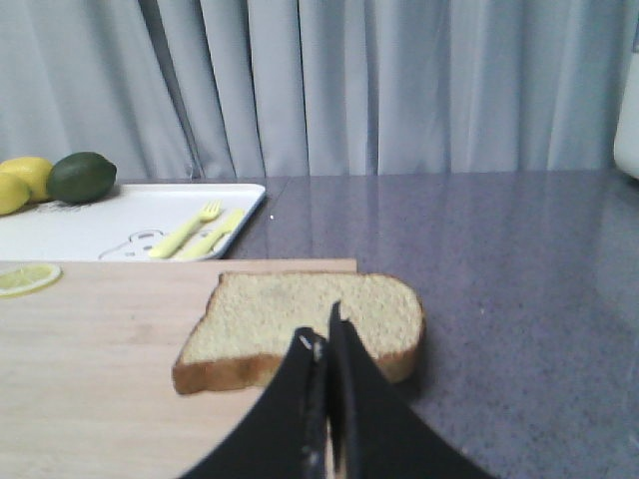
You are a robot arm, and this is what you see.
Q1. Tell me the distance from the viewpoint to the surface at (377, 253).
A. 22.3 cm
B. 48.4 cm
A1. B

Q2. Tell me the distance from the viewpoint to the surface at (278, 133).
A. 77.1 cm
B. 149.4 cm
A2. A

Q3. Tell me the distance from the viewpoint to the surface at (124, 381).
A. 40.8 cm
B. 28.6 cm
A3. B

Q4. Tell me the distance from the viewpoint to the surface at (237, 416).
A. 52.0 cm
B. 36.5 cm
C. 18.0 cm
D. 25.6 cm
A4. D

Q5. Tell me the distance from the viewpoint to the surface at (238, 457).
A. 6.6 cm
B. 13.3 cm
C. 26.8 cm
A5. A

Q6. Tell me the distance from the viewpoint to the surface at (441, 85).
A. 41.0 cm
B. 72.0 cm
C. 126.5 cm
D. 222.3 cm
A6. B

